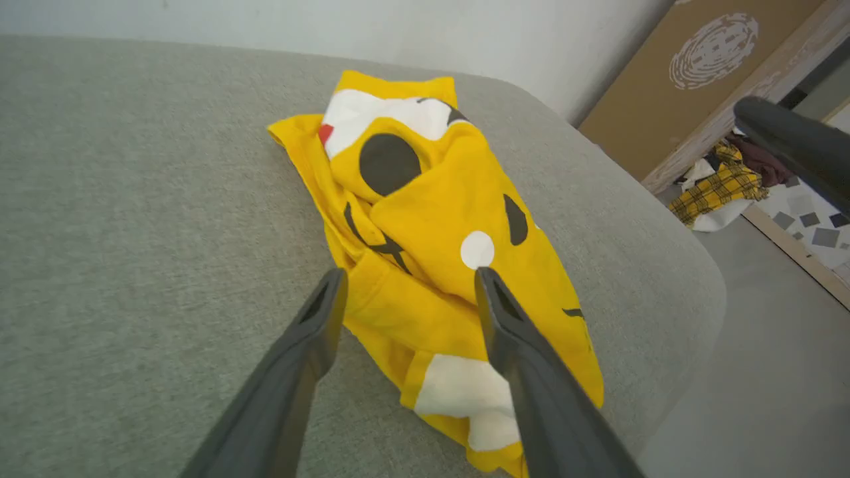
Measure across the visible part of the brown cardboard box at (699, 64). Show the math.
Actual span ≈ 24.2 cm
Opposite edges: (659, 24), (729, 94)
Span in the image = sqrt((729 - 659)^2 + (94 - 24)^2) = 99 px
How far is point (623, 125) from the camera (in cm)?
92.1
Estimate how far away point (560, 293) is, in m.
0.18
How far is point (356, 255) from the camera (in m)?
0.15
